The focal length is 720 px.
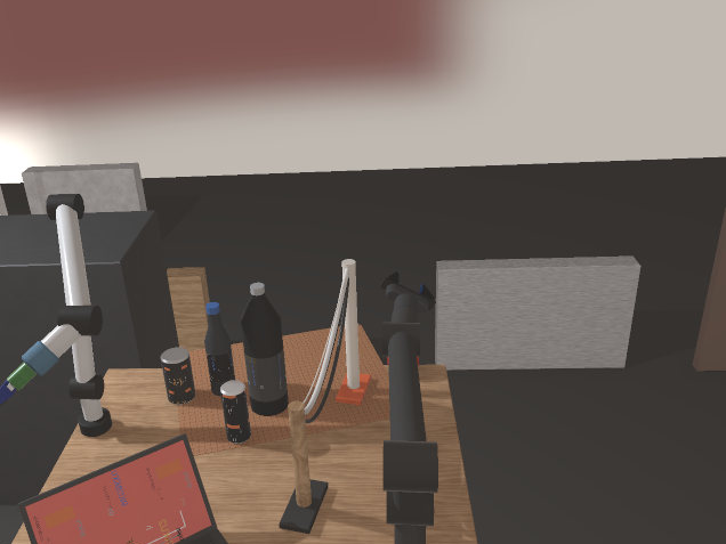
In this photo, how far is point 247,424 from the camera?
5.007 ft

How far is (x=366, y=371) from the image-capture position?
1.771 m

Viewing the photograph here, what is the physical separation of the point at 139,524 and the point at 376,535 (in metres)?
0.422

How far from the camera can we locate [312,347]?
1873 millimetres

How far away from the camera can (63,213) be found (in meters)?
1.399

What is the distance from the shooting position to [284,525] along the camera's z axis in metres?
1.313

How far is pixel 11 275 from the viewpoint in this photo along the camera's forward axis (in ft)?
7.268

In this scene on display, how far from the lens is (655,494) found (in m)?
2.684

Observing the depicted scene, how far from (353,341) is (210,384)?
38.4cm

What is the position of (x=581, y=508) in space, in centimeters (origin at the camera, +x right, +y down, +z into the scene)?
(77.5, 84.1, 262.7)

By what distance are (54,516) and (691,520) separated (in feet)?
7.230

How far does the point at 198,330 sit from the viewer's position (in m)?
2.863

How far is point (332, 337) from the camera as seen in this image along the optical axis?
57.55 inches

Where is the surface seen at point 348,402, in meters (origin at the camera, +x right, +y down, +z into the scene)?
(-0.033, 0.298, 1.651)

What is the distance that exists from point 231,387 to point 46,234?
1284 mm

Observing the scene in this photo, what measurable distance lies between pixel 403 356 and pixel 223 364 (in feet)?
1.878

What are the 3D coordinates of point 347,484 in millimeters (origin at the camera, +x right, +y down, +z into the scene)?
(-31, 420, 1426)
